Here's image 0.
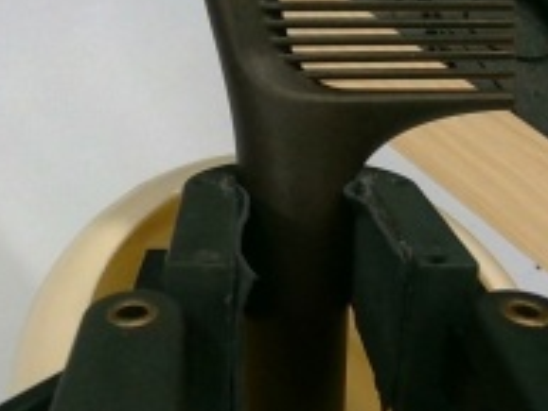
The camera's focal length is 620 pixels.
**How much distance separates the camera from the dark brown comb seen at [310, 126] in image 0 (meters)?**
0.086

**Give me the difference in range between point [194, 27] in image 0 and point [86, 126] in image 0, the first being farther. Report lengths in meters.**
0.053

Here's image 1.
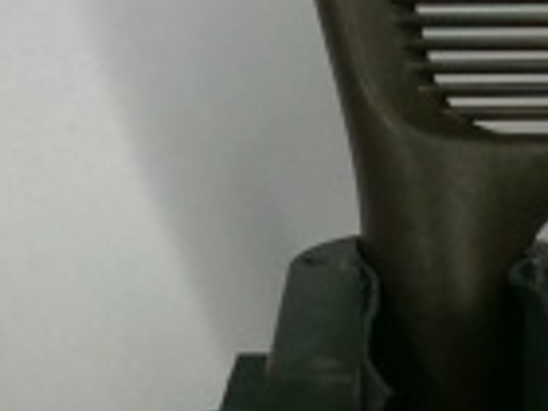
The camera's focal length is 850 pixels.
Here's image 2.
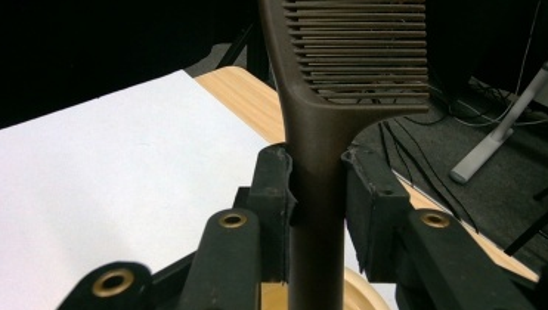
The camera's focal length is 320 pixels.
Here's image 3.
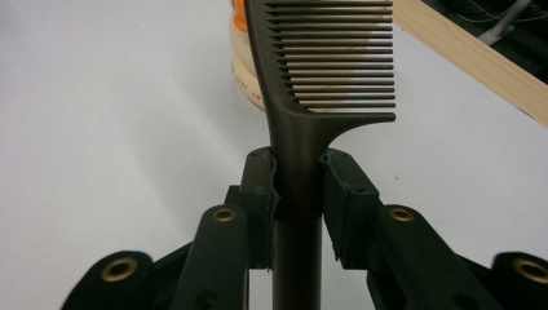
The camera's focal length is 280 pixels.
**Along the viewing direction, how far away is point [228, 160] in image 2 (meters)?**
0.359

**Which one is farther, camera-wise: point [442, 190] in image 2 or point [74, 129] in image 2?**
point [442, 190] in image 2

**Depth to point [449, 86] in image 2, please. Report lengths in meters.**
1.475

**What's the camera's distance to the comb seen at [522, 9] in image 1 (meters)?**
0.077

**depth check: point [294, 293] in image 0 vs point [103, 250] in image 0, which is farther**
point [103, 250] in image 0

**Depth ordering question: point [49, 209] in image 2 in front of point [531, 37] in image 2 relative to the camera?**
Yes

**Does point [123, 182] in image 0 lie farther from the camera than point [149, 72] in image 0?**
No

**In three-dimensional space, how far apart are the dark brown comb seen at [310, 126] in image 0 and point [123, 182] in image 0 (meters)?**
0.172

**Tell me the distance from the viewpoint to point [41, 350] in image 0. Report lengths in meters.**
0.087

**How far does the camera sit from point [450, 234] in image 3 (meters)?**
0.197

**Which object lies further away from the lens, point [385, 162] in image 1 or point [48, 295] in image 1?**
point [48, 295] in image 1

